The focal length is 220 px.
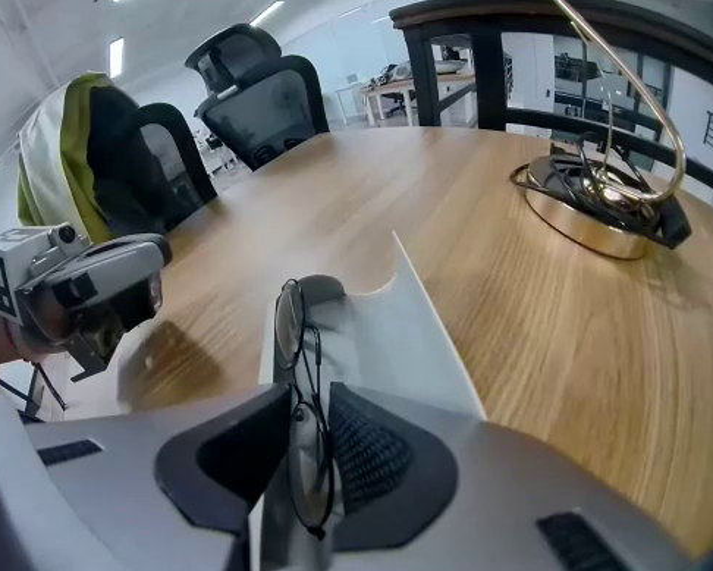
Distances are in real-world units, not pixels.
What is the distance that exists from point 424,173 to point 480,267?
0.565ft

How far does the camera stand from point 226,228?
30.2 centimetres

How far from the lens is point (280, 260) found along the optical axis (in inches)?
8.59

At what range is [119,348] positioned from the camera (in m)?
0.177

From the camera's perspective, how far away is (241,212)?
328 millimetres

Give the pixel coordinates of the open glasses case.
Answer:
(418, 329)

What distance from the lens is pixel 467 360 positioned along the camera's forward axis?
0.125 meters

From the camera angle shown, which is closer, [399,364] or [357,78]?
[399,364]

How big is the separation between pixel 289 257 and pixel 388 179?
173mm

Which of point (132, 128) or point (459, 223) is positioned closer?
point (459, 223)

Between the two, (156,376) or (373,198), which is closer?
(156,376)

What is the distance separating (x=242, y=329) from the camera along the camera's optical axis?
0.170m

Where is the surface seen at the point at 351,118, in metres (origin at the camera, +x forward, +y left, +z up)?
(3.661, -0.008, 3.240)

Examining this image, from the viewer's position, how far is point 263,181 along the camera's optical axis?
40.6 cm

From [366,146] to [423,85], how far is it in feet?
0.724

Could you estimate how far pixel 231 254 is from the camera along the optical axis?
249mm

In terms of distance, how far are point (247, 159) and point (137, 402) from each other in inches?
35.94

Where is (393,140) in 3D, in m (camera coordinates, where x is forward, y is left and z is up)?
(0.388, -0.082, 0.283)
